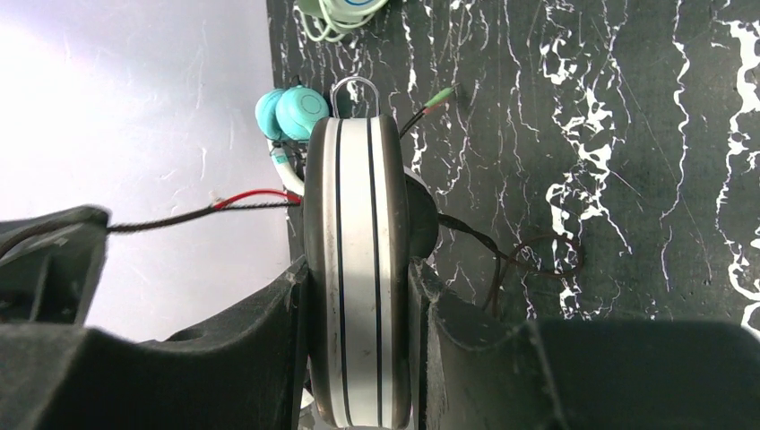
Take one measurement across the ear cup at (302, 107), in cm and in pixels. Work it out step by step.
Physical size ≈ 8.0 cm
Opposite edges: (283, 131), (316, 92)
Size in pixels = √((316 − 283)² + (131 − 92)²) = 51 px
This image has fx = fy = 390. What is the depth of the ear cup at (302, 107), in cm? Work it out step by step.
Depth = focal length × physical size ÷ size in pixels = 390 × 8.0 ÷ 51 = 61.2 cm
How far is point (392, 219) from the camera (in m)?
0.131
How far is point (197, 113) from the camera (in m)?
0.715
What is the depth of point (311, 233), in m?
0.131
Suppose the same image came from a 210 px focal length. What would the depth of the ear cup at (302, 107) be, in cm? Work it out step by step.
Depth = focal length × physical size ÷ size in pixels = 210 × 8.0 ÷ 51 = 32.9 cm
